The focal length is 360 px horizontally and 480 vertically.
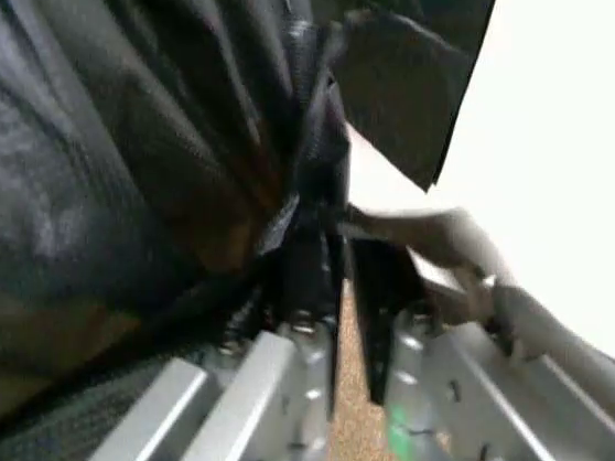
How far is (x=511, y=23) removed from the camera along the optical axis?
328mm

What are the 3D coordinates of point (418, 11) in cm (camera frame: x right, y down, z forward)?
(9.7, -14.4, 31.5)

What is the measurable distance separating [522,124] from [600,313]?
0.211 meters

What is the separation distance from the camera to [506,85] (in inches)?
13.87

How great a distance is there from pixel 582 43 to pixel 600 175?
0.346 feet

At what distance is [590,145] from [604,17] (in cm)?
8.9

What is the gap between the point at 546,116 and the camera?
1.161 feet

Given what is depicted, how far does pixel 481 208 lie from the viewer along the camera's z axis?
418 millimetres

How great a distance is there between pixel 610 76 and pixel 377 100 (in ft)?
0.660

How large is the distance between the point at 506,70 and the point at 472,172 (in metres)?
0.088

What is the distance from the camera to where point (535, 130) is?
363mm

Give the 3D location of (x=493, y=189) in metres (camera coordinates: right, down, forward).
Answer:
(0.207, -0.035, 0.405)

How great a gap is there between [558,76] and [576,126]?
0.043 meters

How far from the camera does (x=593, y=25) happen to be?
12.17 inches

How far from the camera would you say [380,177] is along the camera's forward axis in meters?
0.437

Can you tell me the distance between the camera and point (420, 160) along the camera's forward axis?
0.374 metres

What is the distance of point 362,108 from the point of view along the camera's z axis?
374 millimetres

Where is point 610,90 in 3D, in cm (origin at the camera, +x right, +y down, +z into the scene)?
(27.0, -9.3, 32.6)
